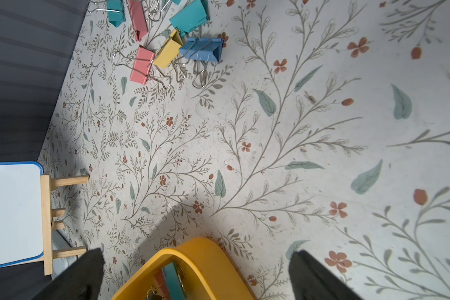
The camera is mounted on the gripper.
To pick up the blue clip seen at (204, 49), how wide is it across?
0.03 m
What's the z-distance of the pink binder clip seen at (135, 5) from the camera?
0.32 m
When you look at this photo, can you tell me which of the two, the yellow clip seen at (168, 52) or the blue clip seen at (204, 49), is positioned farther away from the camera that took it?
The yellow clip
